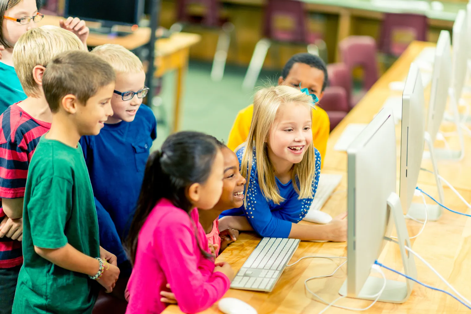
Query: How far is the boy wearing glasses at (119, 153) from where the picture was taken? Tell me briefly.
Result: Close to 250 cm.
Query: What's the spatial distance between the boy wearing glasses at (119, 153) and the surface at (328, 198)? Tell me briefly.
Result: About 75 cm apart.
Query: Depth to the monitor stand at (407, 263), please. Tell me briefly.
Result: The camera is 220 cm from the monitor stand at (407, 263).
Query: Length of the straight line joining the monitor stand at (407, 263) and the computer monitor at (374, 212)? Tell me briefly.
Result: It's about 25 cm.
Query: Based on this photo, what's the distance between the white keyboard at (265, 264) and the surface at (143, 225)? Tell me briefly.
Result: I'd say 44 cm.
